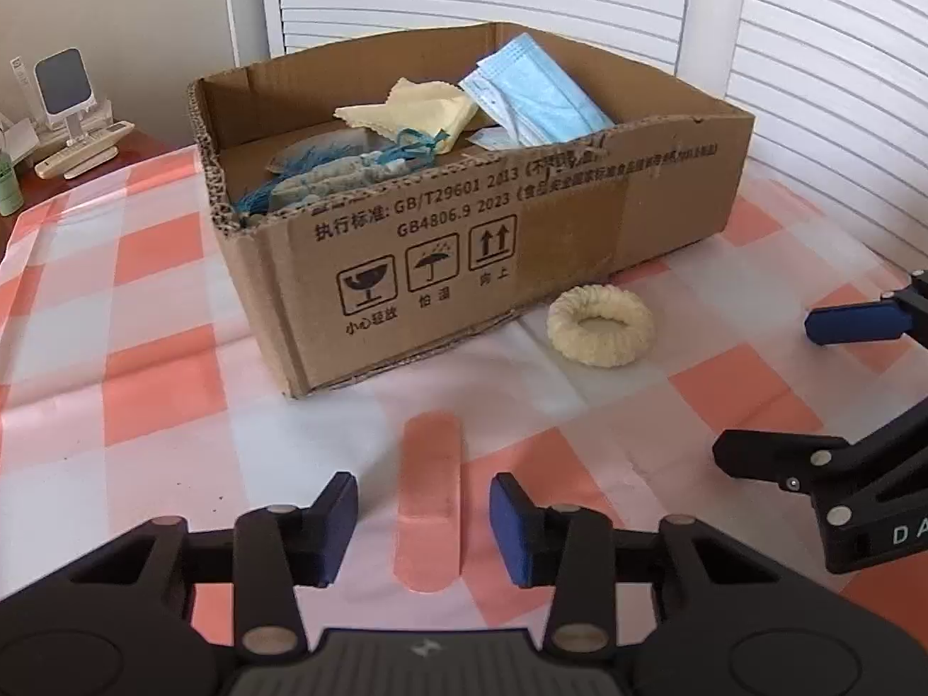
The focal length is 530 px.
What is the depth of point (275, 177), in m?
0.30
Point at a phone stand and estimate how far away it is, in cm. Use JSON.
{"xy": [63, 90], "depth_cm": 46.6}
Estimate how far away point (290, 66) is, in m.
0.33
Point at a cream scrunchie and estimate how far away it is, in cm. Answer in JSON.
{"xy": [601, 324], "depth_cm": 21.8}
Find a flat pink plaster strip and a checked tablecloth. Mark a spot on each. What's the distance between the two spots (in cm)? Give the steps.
Flat pink plaster strip: at (429, 500), depth: about 16.6 cm
Checked tablecloth: at (147, 380), depth: about 20.7 cm
Difference in the image plane: about 12.7 cm
Depth difference = 20.7 - 16.6 = 4.1 cm
Total distance = sqrt(difference in the image plane^2 + depth difference^2) = sqrt(12.7^2 + 4.1^2) = 13.3 cm
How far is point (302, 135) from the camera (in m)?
0.35
